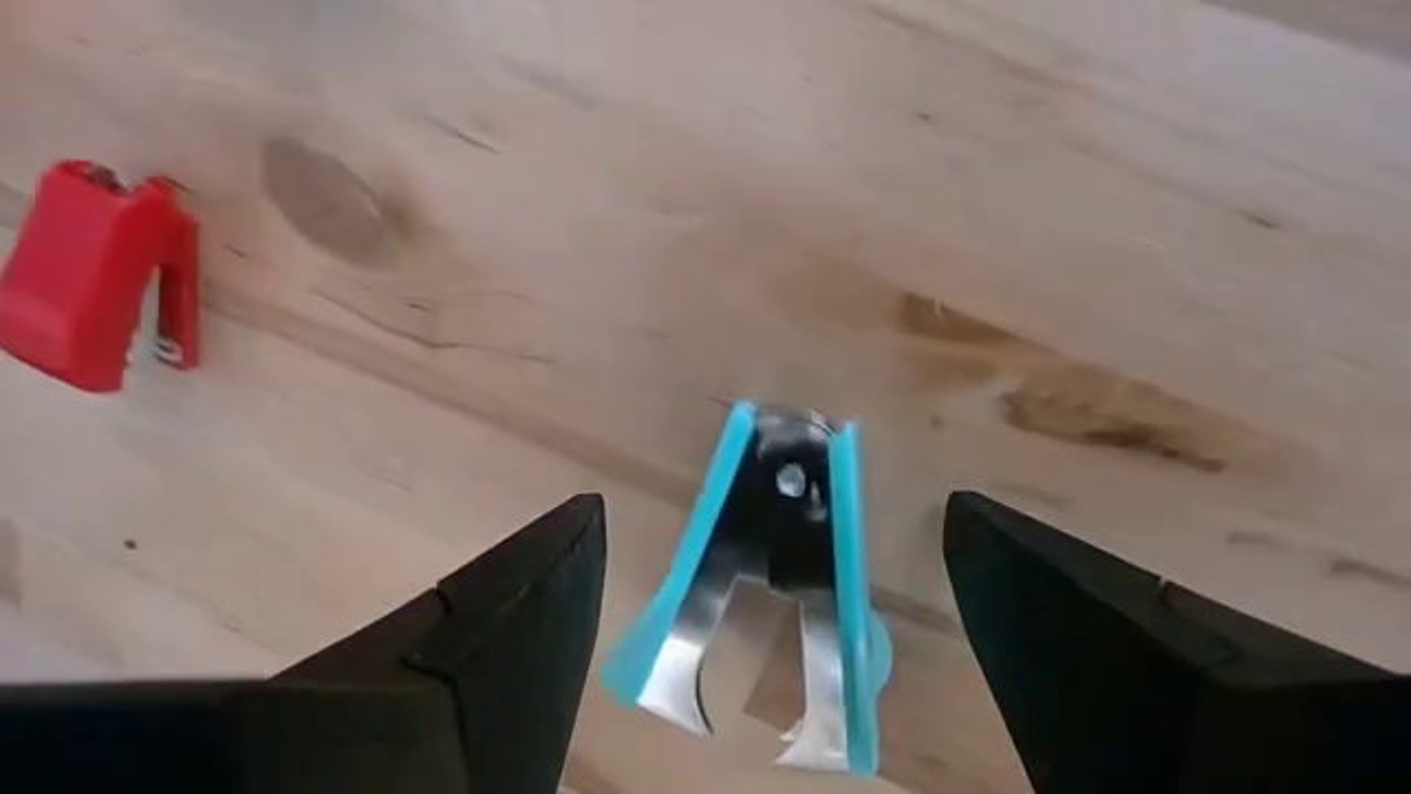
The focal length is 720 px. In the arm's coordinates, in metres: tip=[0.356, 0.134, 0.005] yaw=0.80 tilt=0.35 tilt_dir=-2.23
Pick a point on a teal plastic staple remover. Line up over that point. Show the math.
Teal plastic staple remover: at (777, 521)
Spot straight below the gripper: (802, 490)
Offset right in the picture ~ -0.004 m
Offset up in the picture ~ -0.006 m
Picture right, in the arm's axes = (cos(yaw), sin(yaw)) = (cos(0.80), sin(0.80)) = (0.697, 0.717)
Picture up, in the arm's axes = (-sin(yaw), cos(yaw)) = (-0.717, 0.697)
Move = offset right * picture right + offset up * picture up = -0.004 * (0.697, 0.717) + (-0.006) * (-0.717, 0.697) = (0.002, -0.007) m
Target = tip + move = (0.356, 0.134) + (0.002, -0.007) = (0.358, 0.127) m
Length of the move = sqrt(0.002**2 + (-0.007)**2) = 0.007 m
Lined up before the move (within 0.02 m)? 0.007 < 0.02, so yes
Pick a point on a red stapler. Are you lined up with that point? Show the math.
Red stapler: at (95, 270)
Spot straight below the gripper: (802, 490)
Offset right in the picture ~ -0.123 m
Offset up in the picture ~ 0.031 m
Picture right, in the arm's axes = (cos(yaw), sin(yaw)) = (cos(0.80), sin(0.80)) = (0.697, 0.717)
Picture up, in the arm's axes = (-sin(yaw), cos(yaw)) = (-0.717, 0.697)
Move = offset right * picture right + offset up * picture up = -0.123 * (0.697, 0.717) + 0.031 * (-0.717, 0.697) = (-0.108, -0.067) m
Target = tip + move = (0.356, 0.134) + (-0.108, -0.067) = (0.248, 0.067) m
Length of the move = sqrt((-0.108)**2 + (-0.067)**2) = 0.127 m
Lined up (within 0.02 m)? 0.127 >= 0.02, so no
